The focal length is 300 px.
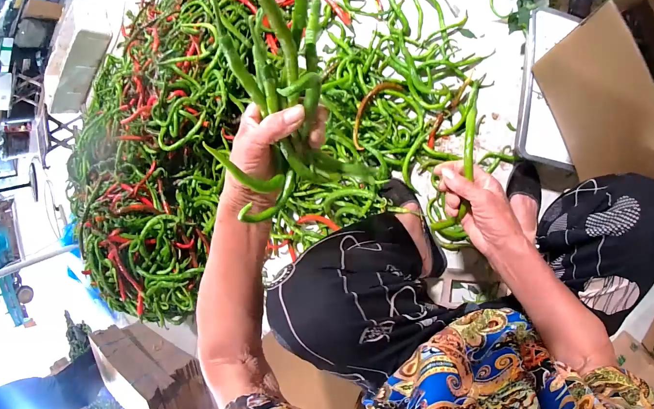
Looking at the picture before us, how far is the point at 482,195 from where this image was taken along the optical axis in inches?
11.68

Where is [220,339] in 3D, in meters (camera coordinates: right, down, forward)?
(-0.122, 0.150, 0.295)

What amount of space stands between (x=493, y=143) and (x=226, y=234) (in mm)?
556

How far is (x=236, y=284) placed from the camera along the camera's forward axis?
0.985 feet

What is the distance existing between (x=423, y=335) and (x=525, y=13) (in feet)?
2.036

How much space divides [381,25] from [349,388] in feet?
2.665

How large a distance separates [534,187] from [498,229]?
1.083 ft

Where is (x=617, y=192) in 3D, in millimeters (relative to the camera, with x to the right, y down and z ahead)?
(308, -5, 205)

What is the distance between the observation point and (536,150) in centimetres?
45.4

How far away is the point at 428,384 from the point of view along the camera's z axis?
25.9 centimetres

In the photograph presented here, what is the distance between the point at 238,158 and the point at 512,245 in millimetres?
305

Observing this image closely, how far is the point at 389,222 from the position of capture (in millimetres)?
516

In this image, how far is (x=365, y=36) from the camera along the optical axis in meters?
0.610

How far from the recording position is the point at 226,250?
11.75 inches

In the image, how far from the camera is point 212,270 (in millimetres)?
302

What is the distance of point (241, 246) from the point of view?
30.4 centimetres

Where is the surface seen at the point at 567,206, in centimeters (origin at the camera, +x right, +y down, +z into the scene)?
(35.8, 1.0, 34.1)

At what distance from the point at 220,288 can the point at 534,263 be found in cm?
34.9
